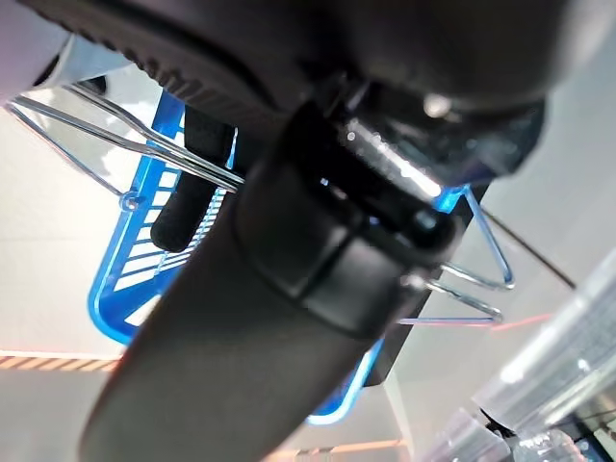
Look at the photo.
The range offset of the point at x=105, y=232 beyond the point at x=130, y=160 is 9.7 centimeters.
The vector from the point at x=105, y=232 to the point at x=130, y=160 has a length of 19.9 centimeters.
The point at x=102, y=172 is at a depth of 55.5 centimeters.
